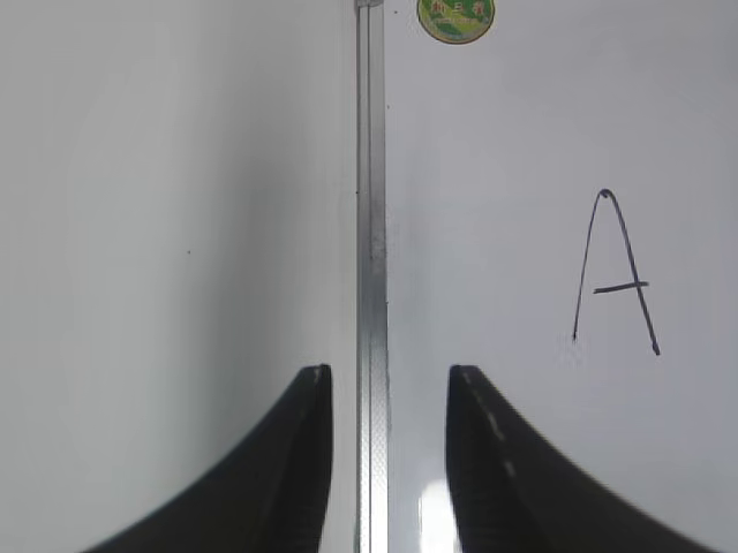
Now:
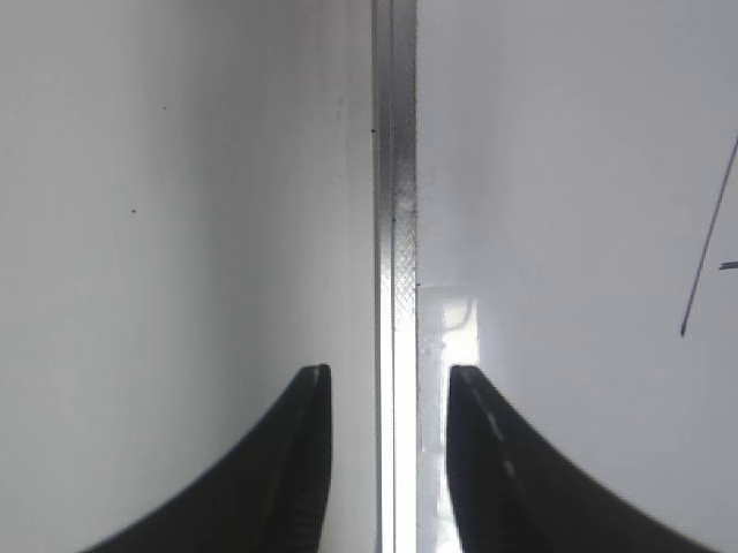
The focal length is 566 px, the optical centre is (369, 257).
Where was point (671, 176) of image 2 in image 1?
[553, 232]
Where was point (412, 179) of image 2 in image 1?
[382, 231]
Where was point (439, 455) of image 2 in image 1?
[405, 435]
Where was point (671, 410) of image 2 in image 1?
[574, 398]
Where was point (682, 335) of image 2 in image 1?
[573, 341]
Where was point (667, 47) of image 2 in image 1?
[541, 154]
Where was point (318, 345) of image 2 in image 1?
[312, 351]
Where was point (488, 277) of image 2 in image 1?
[436, 298]
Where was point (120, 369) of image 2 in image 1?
[165, 367]
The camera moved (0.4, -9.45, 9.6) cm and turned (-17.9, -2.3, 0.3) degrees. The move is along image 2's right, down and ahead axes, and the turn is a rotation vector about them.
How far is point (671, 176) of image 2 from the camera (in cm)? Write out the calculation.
Same point in image 1: (553, 232)
Lens distortion: small
Corrected for the turn = (553, 232) rotated by (17.9, 2.3, -0.3) degrees = (591, 43)
Disparity in y = 43 - 176 = -133 px
Pixels from centre = 43 - 257 = -214 px
Depth = (focal length * move down - pixels from centre * move ahead) / disparity = (566 * (-9.45) - (-214) * 9.6) / (-133) = (-5348.7 - (-2054.4)) / (-133) = -3294.3 / (-133) = 24.8 cm
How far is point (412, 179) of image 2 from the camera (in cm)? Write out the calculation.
Same point in image 1: (382, 231)
Lens distortion: small
Corrected for the turn = (382, 231) rotated by (17.9, 2.3, -0.3) degrees = (406, 45)
Disparity in y = 45 - 179 = -134 px
Pixels from centre = 45 - 257 = -212 px
Depth = (focal length * move down - pixels from centre * move ahead) / disparity = (566 * (-9.45) - (-212) * 9.6) / (-134) = (-5348.7 - (-2035.2)) / (-134) = -3313.5 / (-134) = 24.7 cm
